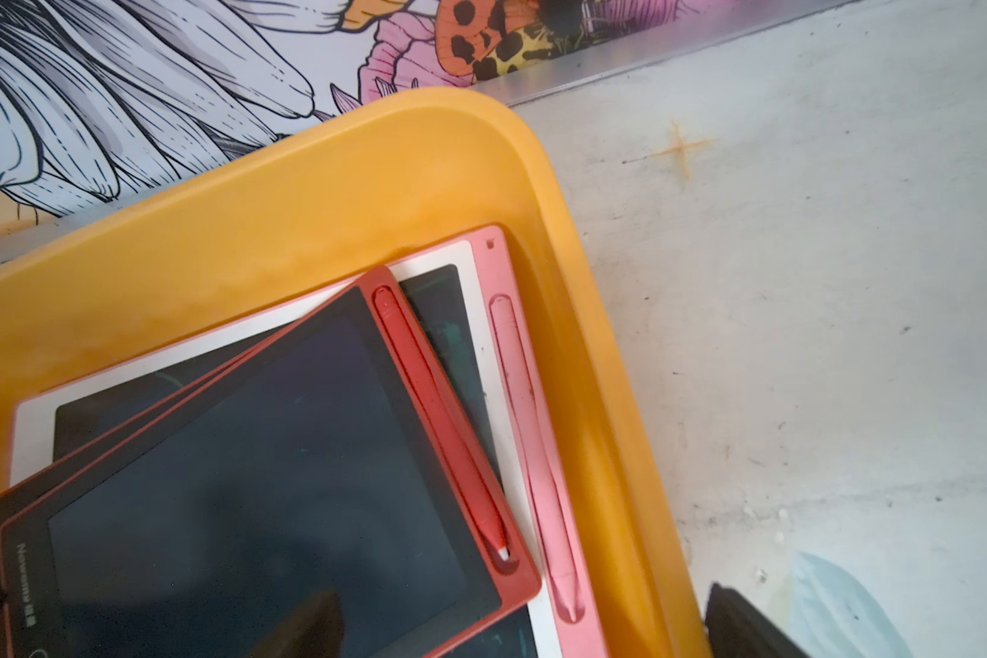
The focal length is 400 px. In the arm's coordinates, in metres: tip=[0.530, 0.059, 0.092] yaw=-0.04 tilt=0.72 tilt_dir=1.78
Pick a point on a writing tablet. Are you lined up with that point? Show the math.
Writing tablet: pixel (236, 506)
Spot straight below the gripper: (560, 558)
Offset right in the image ~ -0.149 m
Offset up in the image ~ 0.014 m
Image right, in the arm's axes = (cos(yaw), sin(yaw)) = (cos(-0.04), sin(-0.04)) = (0.999, -0.040)
Image up, in the arm's axes = (-sin(yaw), cos(yaw)) = (0.040, 0.999)
Move = offset right * image right + offset up * image up = -0.149 * (0.999, -0.040) + 0.014 * (0.040, 0.999) = (-0.148, 0.020) m
Target = tip + move = (0.530, 0.059) + (-0.148, 0.020) = (0.382, 0.079) m
Distance to move = sqrt((-0.148)**2 + 0.020**2) = 0.149 m
Lined up (within 0.02 m)? 0.149 >= 0.02, so no
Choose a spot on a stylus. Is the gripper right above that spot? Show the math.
Stylus: pixel (520, 386)
Spot straight below the gripper: (560, 558)
Offset right in the image ~ -0.017 m
Offset up in the image ~ 0.062 m
Image right, in the arm's axes = (cos(yaw), sin(yaw)) = (cos(-0.04), sin(-0.04)) = (0.999, -0.040)
Image up, in the arm's axes = (-sin(yaw), cos(yaw)) = (0.040, 0.999)
Move = offset right * image right + offset up * image up = -0.017 * (0.999, -0.040) + 0.062 * (0.040, 0.999) = (-0.015, 0.063) m
Target = tip + move = (0.530, 0.059) + (-0.015, 0.063) = (0.515, 0.122) m
Distance to move = sqrt((-0.015)**2 + 0.063**2) = 0.065 m
Lined up (within 0.02 m)? 0.065 >= 0.02, so no
